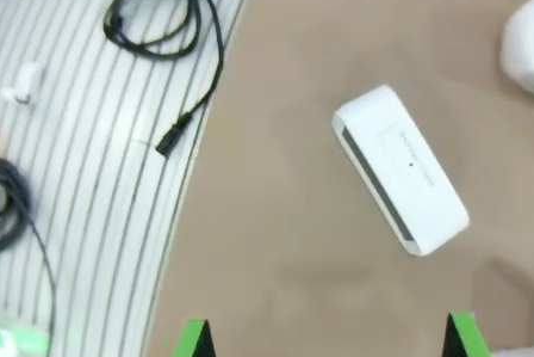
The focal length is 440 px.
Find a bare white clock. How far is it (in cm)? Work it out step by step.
Location: (402, 186)
Endpoints: (356, 98), (444, 243)
Size in the image = sqrt((444 - 356)^2 + (243 - 98)^2) = 170 px
True size ≈ 13.2 cm
Depth = focal length * true size / size in the image = 440 * 13.2 / 170 = 34.2 cm
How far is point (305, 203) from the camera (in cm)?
39.7
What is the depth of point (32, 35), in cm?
53.5
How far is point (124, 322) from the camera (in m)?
0.52
